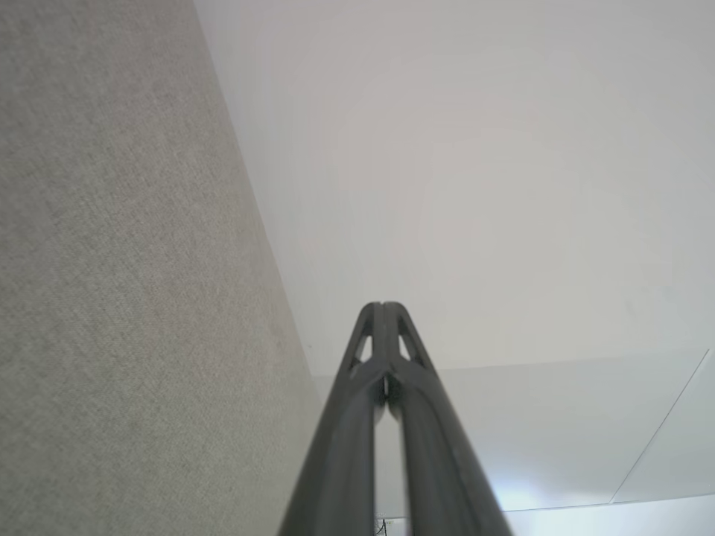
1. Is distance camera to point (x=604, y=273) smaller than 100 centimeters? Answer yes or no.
Yes
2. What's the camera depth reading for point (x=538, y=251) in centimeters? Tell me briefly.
Looks like 55.8 centimeters.
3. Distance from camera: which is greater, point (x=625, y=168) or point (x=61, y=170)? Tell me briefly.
Point (x=625, y=168) is deeper.
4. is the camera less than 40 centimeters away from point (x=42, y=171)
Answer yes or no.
Yes
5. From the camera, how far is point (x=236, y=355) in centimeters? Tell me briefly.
Maybe 31.5 centimeters.
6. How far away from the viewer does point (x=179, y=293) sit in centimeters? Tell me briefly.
24.1 centimeters from the camera.
